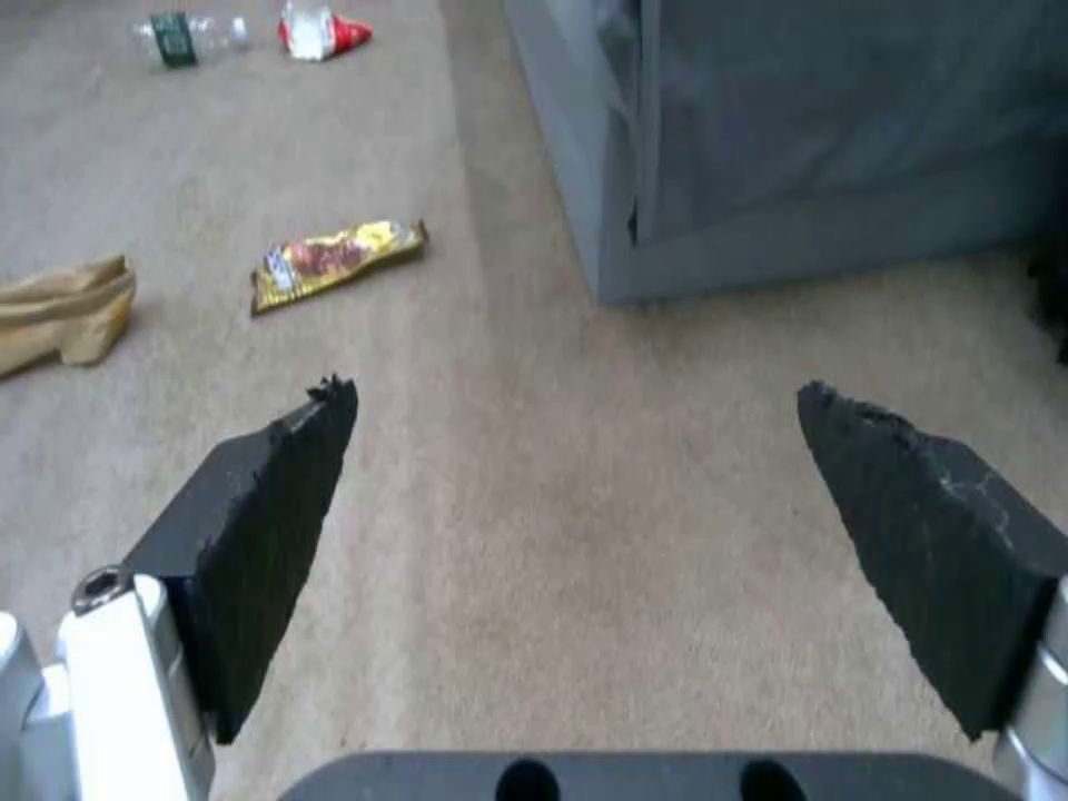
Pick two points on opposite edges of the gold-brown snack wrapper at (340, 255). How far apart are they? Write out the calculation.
Actual size ≈ 19.8 cm
Opposite edges: (253, 284), (424, 229)
Size in pixels = √((424 − 253)² + (284 − 229)²) = 180 px
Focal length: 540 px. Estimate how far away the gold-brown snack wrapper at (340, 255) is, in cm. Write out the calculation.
Distance = focal length × actual size / size in pixels = 540 × 19.8 / 180 = 59.4 cm
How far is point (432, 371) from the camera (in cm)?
54.4
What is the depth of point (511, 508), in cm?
45.5
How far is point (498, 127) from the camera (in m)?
0.818
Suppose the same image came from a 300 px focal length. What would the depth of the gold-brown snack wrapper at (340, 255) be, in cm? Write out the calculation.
Distance = focal length × actual size / size in pixels = 300 × 19.8 / 180 = 33.0 cm
